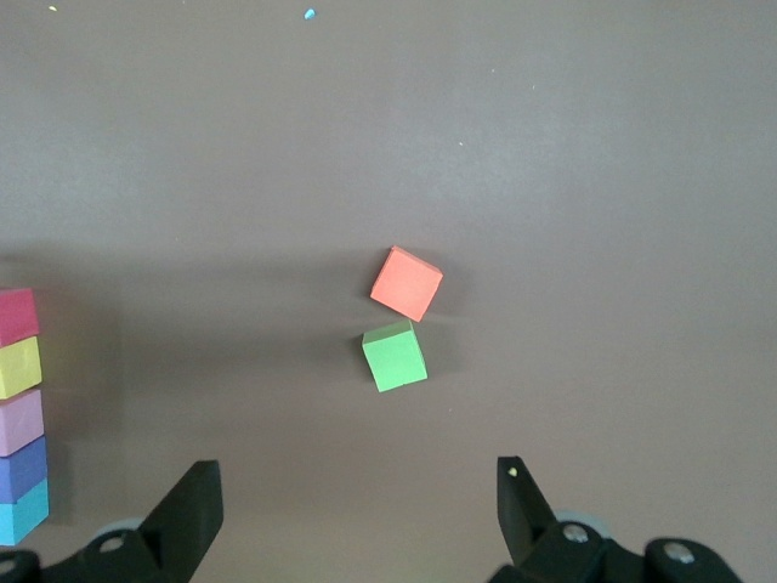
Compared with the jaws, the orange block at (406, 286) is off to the right.
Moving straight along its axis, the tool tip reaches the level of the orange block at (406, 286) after 35.6cm.
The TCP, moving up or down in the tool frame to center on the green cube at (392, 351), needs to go 4.8cm down.
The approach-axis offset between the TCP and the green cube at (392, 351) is 36.2cm.
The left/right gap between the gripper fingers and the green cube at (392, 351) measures 1.6cm to the right.
